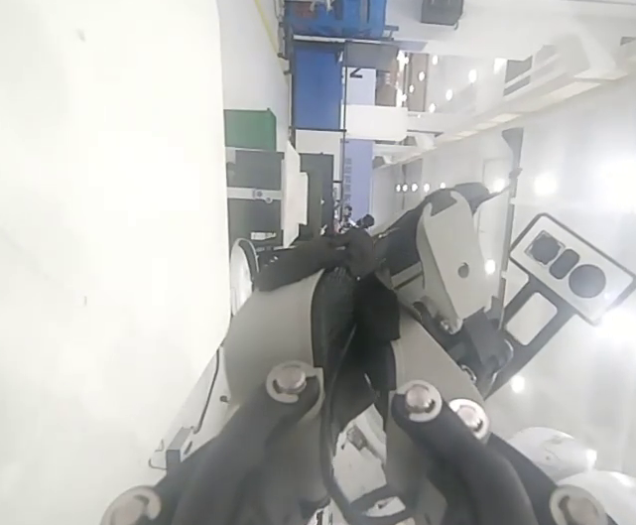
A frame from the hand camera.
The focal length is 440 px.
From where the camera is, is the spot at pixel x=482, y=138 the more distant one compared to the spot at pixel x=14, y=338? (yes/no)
Yes.
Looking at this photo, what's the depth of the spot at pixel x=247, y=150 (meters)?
Approx. 2.411 meters.
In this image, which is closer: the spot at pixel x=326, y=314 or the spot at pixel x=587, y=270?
The spot at pixel x=326, y=314.
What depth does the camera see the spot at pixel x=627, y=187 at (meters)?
Approx. 4.489 meters.
